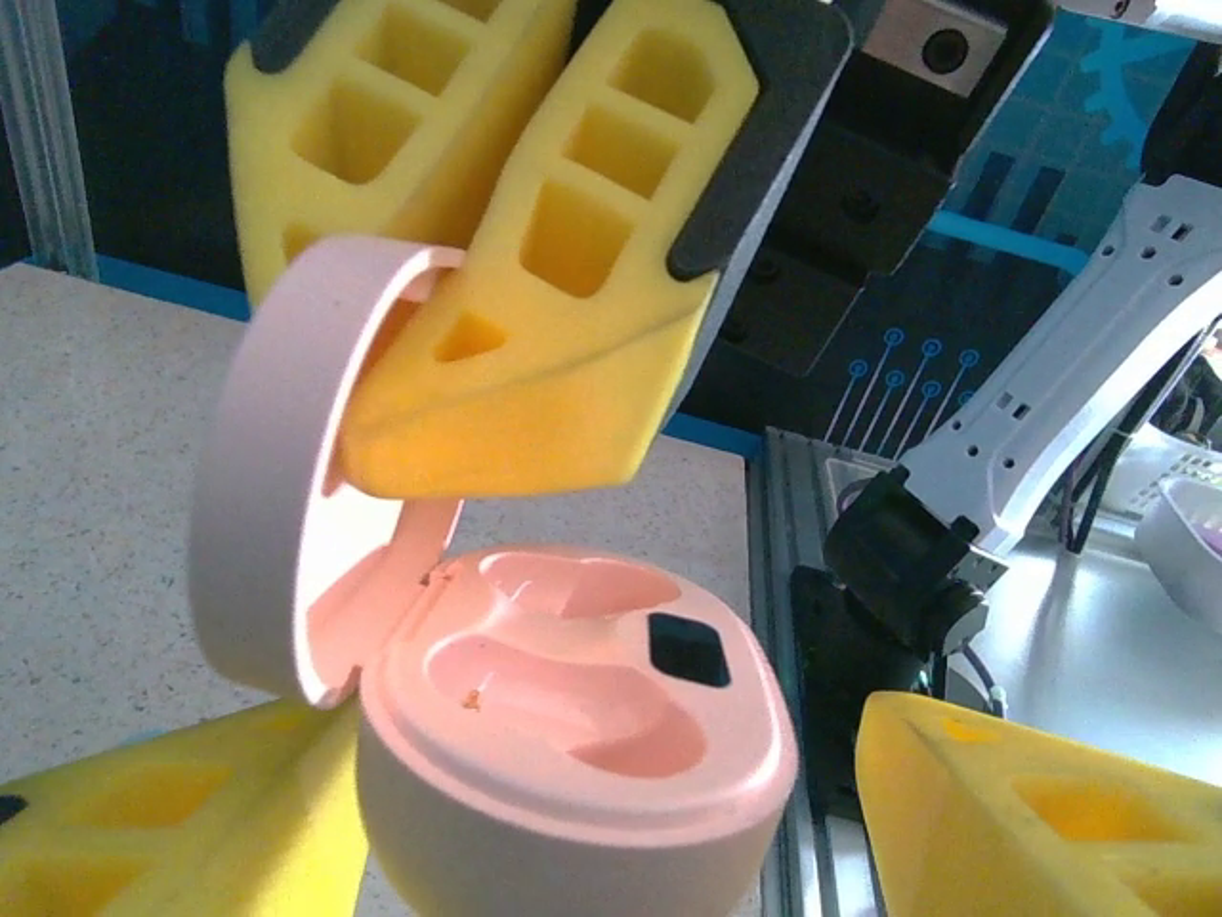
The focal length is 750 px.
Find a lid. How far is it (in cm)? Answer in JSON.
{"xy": [294, 553], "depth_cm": 4.6}
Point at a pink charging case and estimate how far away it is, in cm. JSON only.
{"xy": [499, 753], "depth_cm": 5.3}
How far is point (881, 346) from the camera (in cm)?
68.4
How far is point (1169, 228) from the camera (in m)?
0.347
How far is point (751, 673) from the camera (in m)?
0.073
